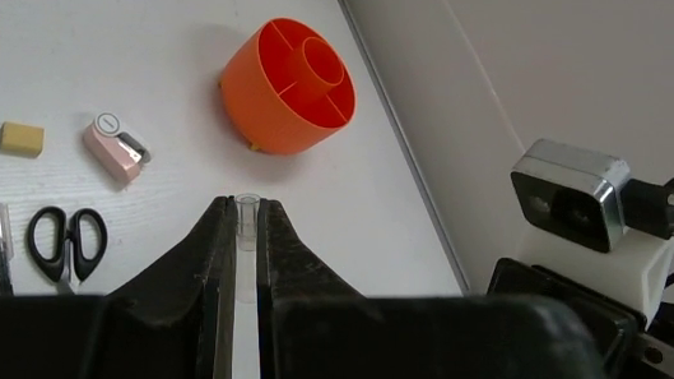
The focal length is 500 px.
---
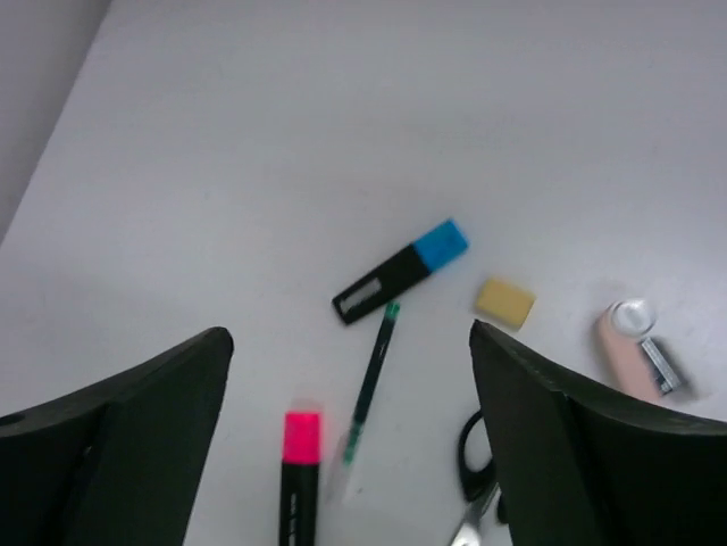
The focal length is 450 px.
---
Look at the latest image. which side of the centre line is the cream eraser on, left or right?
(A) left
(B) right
B
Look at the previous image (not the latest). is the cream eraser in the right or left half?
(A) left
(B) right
A
